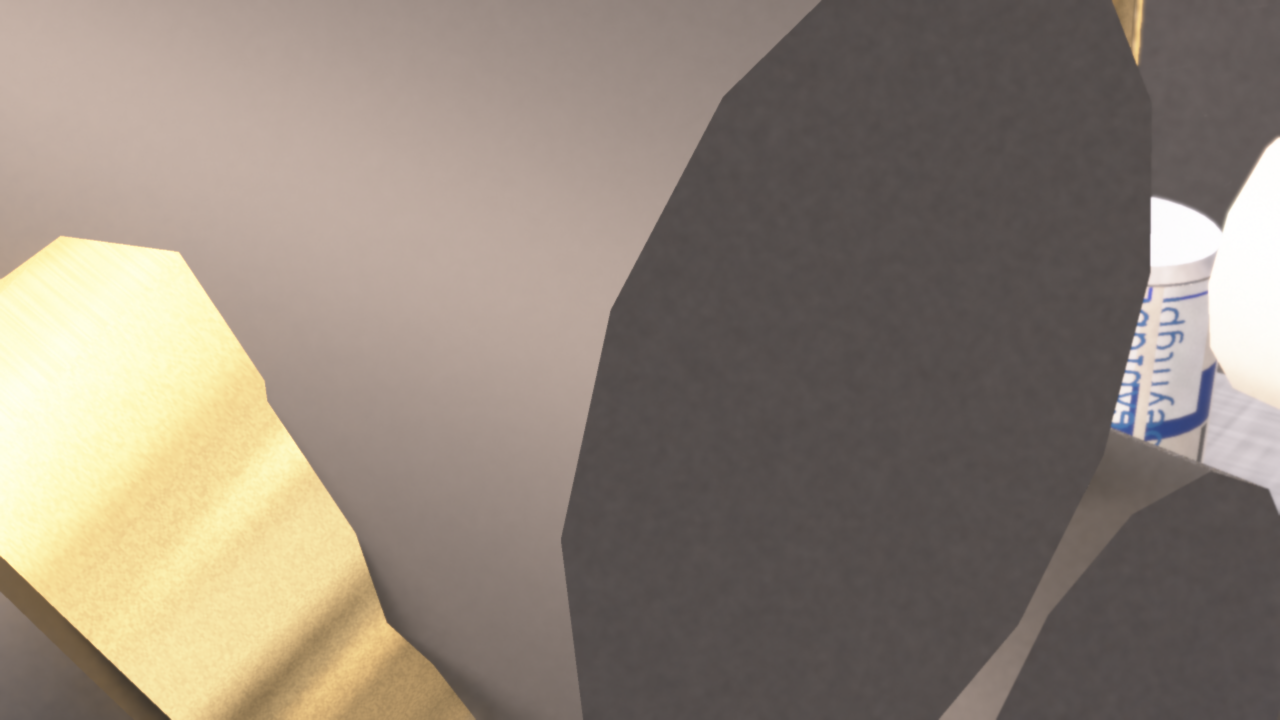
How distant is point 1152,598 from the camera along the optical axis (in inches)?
20.66

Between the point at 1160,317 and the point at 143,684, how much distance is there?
0.593m

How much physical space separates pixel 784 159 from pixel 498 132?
0.098ft

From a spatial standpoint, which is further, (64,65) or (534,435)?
(64,65)

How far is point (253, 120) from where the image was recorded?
341mm

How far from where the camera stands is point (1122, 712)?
0.530 m

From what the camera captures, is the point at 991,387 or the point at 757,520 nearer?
the point at 757,520

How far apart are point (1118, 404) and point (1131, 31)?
16.28 inches

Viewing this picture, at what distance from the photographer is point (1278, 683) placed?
576mm

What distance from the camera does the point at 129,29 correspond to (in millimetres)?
356

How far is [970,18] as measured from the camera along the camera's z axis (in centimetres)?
34.1

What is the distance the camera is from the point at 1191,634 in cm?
54.1

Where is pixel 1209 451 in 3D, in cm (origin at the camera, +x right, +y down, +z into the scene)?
(19.4, 3.1, 106.3)

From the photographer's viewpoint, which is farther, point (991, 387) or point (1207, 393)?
point (1207, 393)

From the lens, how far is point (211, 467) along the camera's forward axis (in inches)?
13.31

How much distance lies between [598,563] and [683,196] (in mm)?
39

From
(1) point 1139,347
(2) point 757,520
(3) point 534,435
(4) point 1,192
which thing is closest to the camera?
(3) point 534,435

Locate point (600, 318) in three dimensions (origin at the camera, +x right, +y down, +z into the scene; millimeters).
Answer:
(-4, -4, 309)

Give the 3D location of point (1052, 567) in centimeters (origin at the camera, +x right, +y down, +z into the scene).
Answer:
(6.7, 3.4, 50.5)

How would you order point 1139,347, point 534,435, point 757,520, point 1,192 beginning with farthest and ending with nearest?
point 1139,347, point 1,192, point 757,520, point 534,435

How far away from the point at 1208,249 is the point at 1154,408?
4.8 centimetres

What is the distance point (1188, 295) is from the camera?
2.925ft

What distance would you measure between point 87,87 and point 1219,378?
0.811 metres
